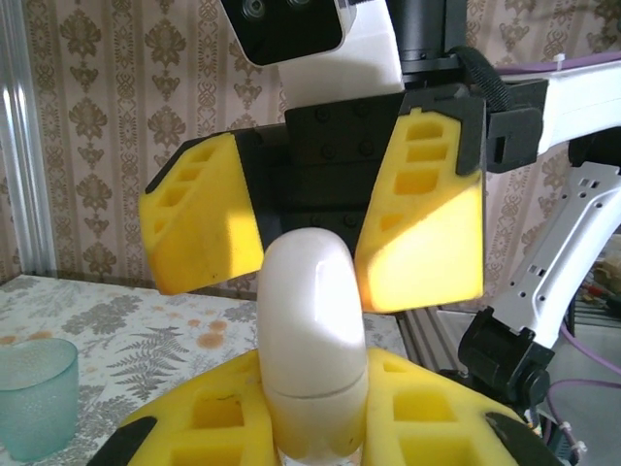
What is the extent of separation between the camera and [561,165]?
665 millimetres

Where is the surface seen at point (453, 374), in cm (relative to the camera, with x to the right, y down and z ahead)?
(19.9, 20.0, 53.6)

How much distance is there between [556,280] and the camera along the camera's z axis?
38.0cm

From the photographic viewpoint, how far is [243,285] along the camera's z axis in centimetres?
75.7

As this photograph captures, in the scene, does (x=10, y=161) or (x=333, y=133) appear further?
(x=10, y=161)

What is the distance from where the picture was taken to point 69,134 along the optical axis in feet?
2.212

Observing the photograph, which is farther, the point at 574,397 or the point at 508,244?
the point at 508,244

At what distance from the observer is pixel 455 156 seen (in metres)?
0.095

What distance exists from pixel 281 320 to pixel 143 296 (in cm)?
68.7

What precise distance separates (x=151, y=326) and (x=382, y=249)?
59.8cm

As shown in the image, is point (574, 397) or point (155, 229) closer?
point (155, 229)

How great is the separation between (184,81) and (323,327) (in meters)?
0.673

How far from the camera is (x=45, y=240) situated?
0.732 meters

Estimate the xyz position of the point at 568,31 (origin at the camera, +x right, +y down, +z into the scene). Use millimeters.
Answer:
(412, -327, 606)

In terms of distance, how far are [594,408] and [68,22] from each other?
99.4 centimetres

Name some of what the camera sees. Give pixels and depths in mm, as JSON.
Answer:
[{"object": "white case", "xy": [311, 329], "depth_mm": 65}]

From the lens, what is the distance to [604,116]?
1.045 ft

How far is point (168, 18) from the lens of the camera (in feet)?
1.998
